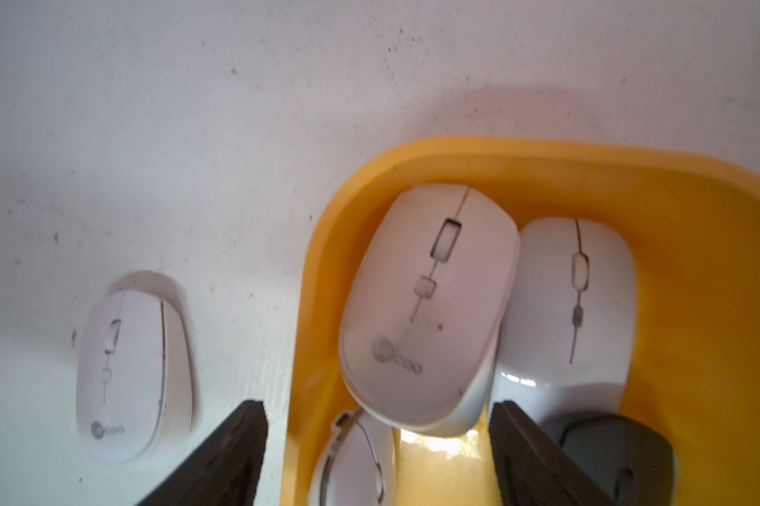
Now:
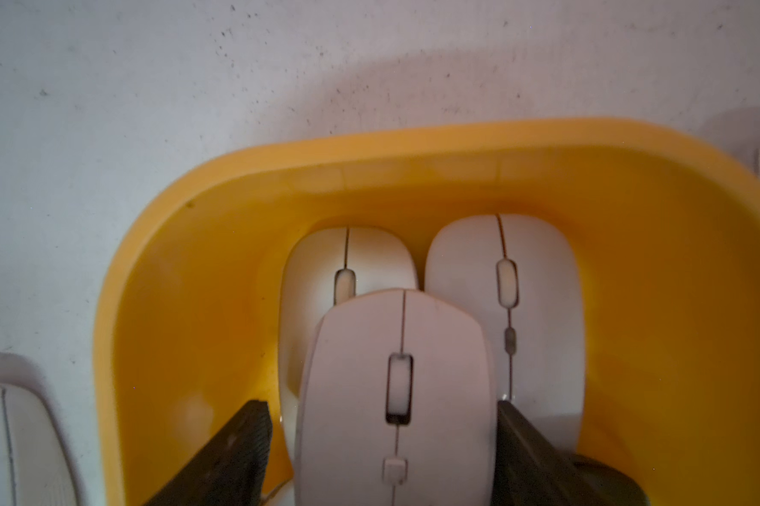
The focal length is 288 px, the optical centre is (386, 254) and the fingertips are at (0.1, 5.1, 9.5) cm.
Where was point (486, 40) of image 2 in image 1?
[604, 90]
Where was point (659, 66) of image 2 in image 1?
[748, 134]
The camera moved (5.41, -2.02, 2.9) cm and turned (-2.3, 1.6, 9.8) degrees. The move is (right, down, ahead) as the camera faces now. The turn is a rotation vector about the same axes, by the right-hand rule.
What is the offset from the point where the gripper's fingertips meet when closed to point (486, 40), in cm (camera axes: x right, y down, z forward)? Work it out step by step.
In image 1: (604, 90)
Lens distortion: small
Corrected for the turn = (604, 90) rotated by (2.3, -1.6, -9.8) degrees = (565, 43)
Disparity in x = 565 - 486 = 79 px
Pixels from centre = 565 - 386 = 179 px
Depth = (focal length * move right - pixels from centre * move ahead) / disparity = (288 * 5.41 - 179 * 2.9) / 79 = (1558.08 - 519.1) / 79 = 1038.98 / 79 = 13.2 cm
Right of the camera ≈ 4.6 cm
Down from the camera ≈ -9.1 cm
Offset = (right, down, depth) - fingertips = (4.6, -9.1, 13.2) - (0.1, 5.1, 9.5) = (4.5, -14.2, 3.7) cm
Between the fingers? no
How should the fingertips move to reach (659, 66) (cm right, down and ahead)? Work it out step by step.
In image 1: (748, 134)
Lens distortion: small
Corrected for the turn = (748, 134) rotated by (2.3, -1.6, -9.8) degrees = (709, 65)
Disparity in x = 709 - 659 = 50 px
Pixels from centre = 709 - 386 = 323 px
Depth = (focal length * move right - pixels from centre * move ahead) / disparity = (288 * 5.41 - 323 * 2.9) / 50 = (1558.08 - 936.7) / 50 = 621.38 / 50 = 12.4 cm
Right of the camera ≈ 11.8 cm
Down from the camera ≈ -7.5 cm
Offset = (right, down, depth) - fingertips = (11.8, -7.5, 12.4) - (0.1, 5.1, 9.5) = (11.7, -12.6, 2.9) cm
Between the fingers? no
